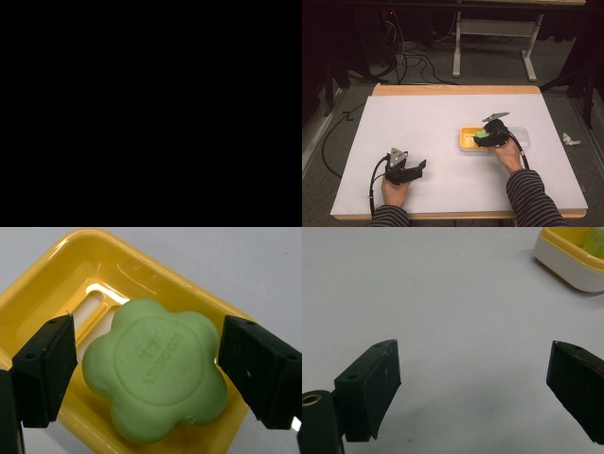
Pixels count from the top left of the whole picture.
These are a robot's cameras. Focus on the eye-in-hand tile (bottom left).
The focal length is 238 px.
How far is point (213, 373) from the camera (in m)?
0.098
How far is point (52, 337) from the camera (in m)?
0.077
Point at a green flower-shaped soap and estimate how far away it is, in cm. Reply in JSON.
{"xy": [156, 374], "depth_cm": 9.6}
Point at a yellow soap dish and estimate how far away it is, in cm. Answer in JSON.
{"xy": [32, 309], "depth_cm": 13.6}
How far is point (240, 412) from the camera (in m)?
0.100
